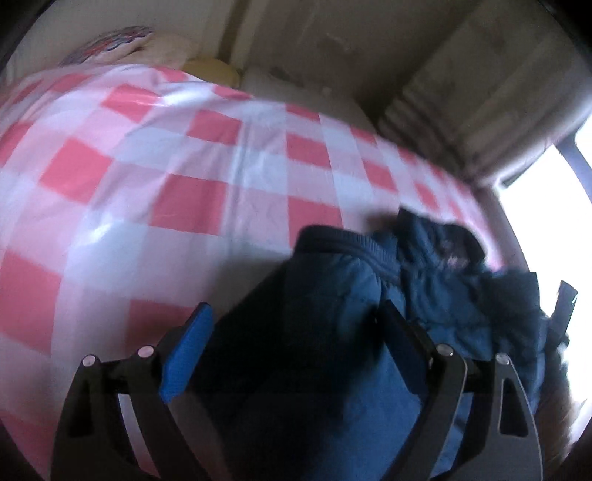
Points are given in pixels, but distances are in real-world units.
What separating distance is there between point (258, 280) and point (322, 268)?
0.064 metres

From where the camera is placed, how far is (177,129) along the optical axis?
202 millimetres

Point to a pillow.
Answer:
(111,44)

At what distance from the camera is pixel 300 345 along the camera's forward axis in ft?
0.323

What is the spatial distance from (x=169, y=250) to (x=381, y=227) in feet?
0.729

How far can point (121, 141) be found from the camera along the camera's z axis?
0.152 metres

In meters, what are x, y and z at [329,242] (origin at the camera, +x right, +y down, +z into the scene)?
(0.019, 0.000, 0.127)

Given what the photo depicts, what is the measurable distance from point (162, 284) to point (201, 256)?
36 millimetres

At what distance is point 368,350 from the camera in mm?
97

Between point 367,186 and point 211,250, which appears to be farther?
point 367,186

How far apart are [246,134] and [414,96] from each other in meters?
0.781

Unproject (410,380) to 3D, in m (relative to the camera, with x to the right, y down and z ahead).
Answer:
(0.045, 0.054, 0.069)

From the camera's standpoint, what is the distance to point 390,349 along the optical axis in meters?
0.091

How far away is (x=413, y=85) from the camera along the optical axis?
2.086 feet

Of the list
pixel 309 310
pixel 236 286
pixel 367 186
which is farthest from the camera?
pixel 367 186

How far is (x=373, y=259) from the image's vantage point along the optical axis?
0.442 feet

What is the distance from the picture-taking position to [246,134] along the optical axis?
244 millimetres

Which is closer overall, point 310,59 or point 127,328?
point 127,328
